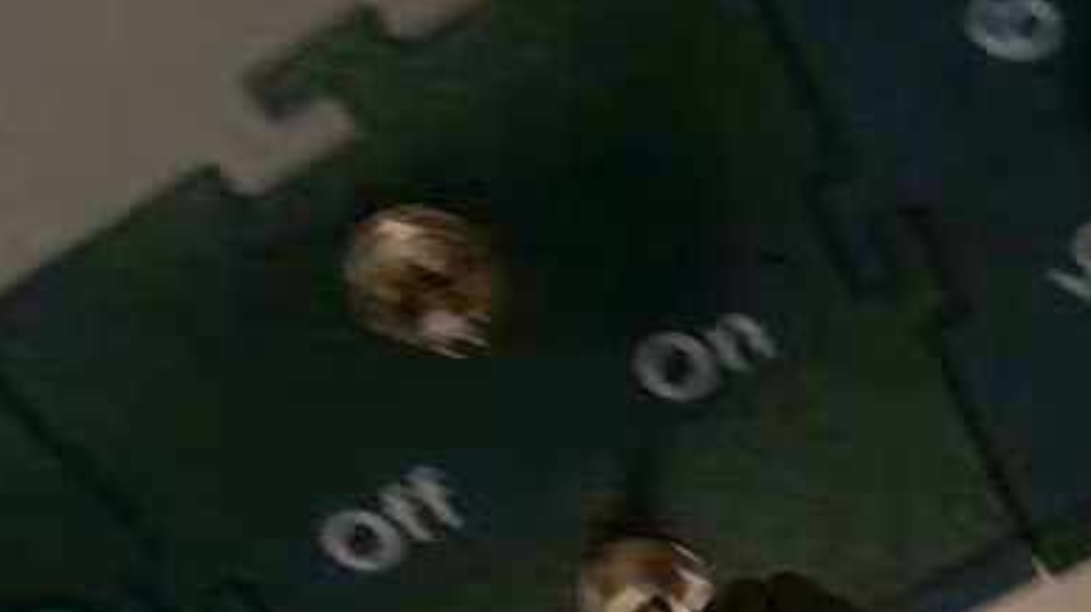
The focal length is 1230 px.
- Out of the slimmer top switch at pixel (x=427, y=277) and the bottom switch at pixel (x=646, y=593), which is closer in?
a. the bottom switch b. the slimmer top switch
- b. the slimmer top switch
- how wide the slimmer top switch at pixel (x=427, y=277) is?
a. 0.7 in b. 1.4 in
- a. 0.7 in
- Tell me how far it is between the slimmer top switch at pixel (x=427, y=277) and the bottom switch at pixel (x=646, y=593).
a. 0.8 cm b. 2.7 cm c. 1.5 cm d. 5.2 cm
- d. 5.2 cm
